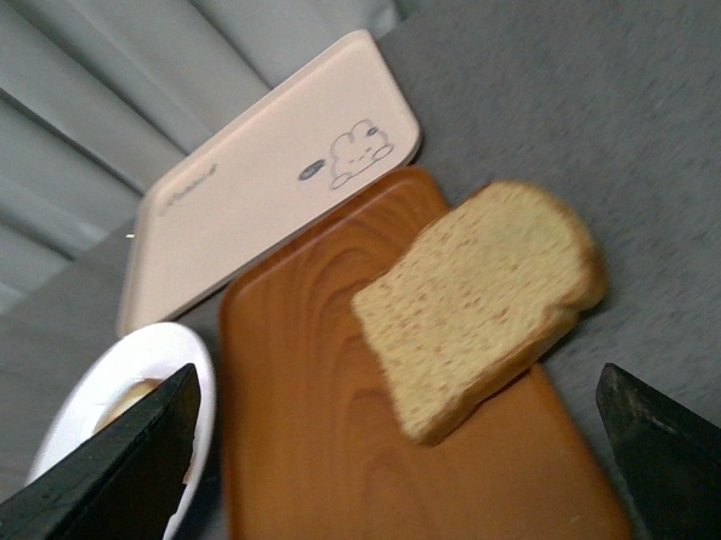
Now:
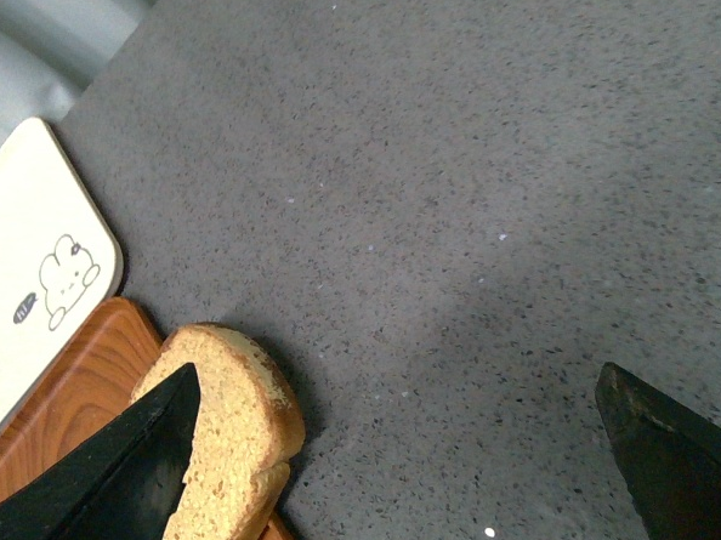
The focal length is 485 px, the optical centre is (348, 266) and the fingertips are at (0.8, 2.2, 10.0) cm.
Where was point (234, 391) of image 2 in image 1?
[547, 234]
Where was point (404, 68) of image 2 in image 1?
out of view
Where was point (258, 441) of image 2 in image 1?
[563, 277]
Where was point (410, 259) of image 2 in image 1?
out of view
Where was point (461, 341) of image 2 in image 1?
out of view
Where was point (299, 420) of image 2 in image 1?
[604, 278]
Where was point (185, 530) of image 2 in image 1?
[448, 345]
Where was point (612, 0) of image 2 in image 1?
out of view
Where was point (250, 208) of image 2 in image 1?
[567, 117]
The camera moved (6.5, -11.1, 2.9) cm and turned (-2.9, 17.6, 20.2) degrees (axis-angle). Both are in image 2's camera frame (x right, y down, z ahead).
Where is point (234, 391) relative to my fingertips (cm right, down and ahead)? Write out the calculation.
Same point in image 1: (547, 234)
Lens distortion: small
With the camera's turn undone = (547, 234) rotated by (2.9, -17.6, -20.2) degrees = (366, 175)
Shift in y = 175 - 391 = -216 px
Pixels from centre = 175 - 266 = -91 px
Depth = (focal length * move down - pixels from centre * move ahead) / shift = (485 * (-11.1) - (-91) * 2.9) / (-216) = (-5383.5 - (-263.9)) / (-216) = -5119.6 / (-216) = 23.7 cm
Right of the camera = (x - centre x) * depth / focal length = (234 - 348) * 23.7 / 485 = -5.6 cm
Down from the camera = (y - centre y) * depth / focal length = (391 - 266) * 23.7 / 485 = 6.1 cm
From the fingertips = (right, down, depth) - fingertips = (-5.6, 6.1, 23.7) - (0.8, 2.2, 10.0) = (-6.4, 3.9, 13.7) cm
Between the fingers? no
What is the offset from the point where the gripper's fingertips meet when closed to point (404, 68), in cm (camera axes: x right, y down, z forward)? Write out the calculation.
Same point in image 1: out of view, so can't triangulate
Depth by eye ~ 29.8 cm
Right of the camera = (x - centre x) * depth / focal length = (404 - 348) * 29.8 / 485 = 3.4 cm
Down from the camera = (y - centre y) * depth / focal length = (68 - 266) * 29.8 / 485 = -12.2 cm
From the fingertips = (right, down, depth) - fingertips = (3.4, -12.2, 29.8) - (0.8, 2.2, 10.0) = (2.6, -14.4, 19.8) cm
Between the fingers? no
